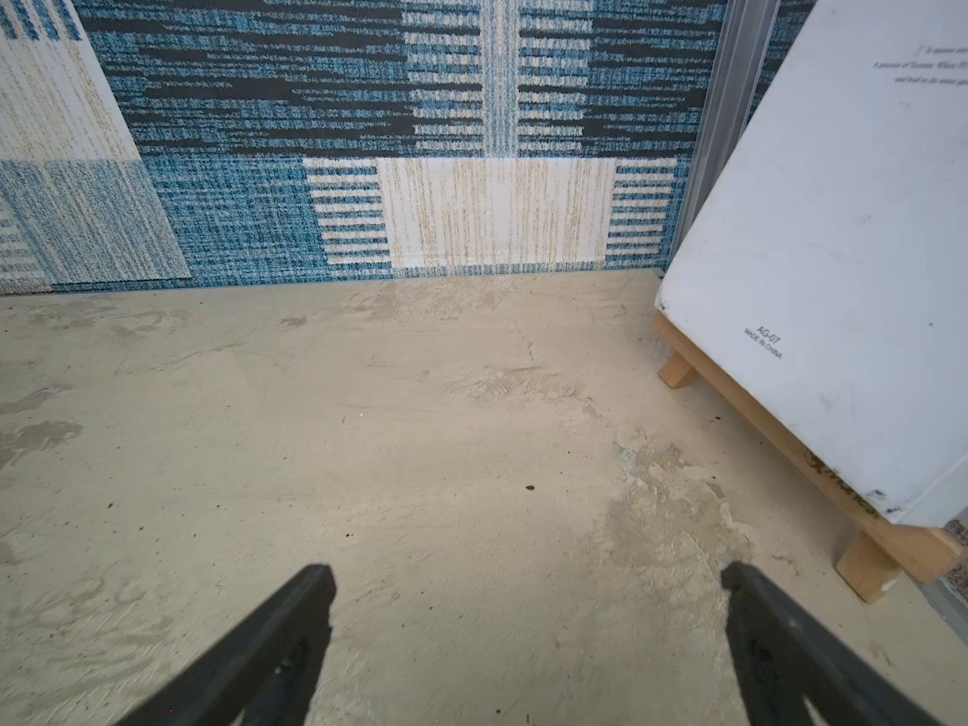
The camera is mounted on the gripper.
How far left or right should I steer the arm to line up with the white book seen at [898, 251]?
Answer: 159 mm right
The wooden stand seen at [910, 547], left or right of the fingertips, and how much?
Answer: 160 mm right
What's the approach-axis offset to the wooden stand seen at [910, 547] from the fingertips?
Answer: 60 mm
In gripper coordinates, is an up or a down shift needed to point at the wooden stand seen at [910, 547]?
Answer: down
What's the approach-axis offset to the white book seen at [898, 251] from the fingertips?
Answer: 117 mm
